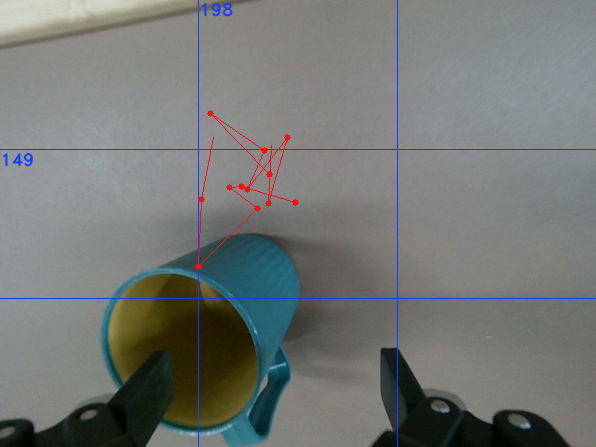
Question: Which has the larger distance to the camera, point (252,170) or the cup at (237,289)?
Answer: Point (252,170)

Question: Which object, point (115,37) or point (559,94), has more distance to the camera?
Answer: Point (115,37)

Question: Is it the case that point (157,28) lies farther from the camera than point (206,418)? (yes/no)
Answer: Yes

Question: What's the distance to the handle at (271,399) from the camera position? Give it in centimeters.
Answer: 21.1 cm

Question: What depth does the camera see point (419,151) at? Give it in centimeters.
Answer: 22.1 cm

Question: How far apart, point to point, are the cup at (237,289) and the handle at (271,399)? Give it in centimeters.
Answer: 9.2 cm

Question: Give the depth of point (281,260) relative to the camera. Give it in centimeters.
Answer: 22.7 cm

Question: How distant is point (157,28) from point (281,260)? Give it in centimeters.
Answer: 17.3 cm

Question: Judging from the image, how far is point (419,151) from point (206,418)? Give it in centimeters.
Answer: 18.6 cm

